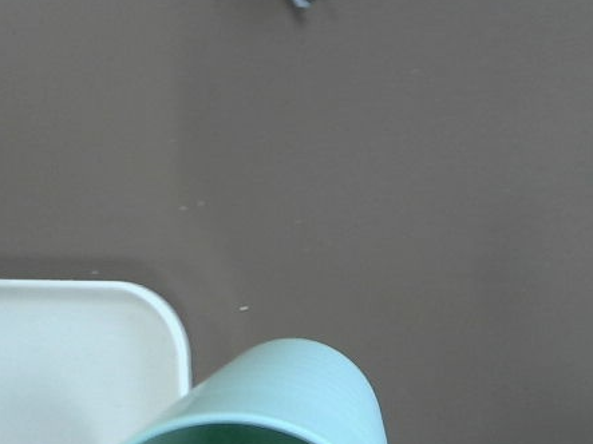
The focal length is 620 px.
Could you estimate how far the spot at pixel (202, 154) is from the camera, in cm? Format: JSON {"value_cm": 28.5}
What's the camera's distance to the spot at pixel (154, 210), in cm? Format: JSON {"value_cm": 29.5}
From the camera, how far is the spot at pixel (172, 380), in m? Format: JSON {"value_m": 0.299}
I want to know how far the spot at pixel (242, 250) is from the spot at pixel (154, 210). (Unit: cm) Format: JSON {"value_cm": 4.7}
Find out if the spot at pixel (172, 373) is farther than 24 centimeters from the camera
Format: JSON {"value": true}
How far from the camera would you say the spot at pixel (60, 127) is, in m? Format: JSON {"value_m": 0.305}
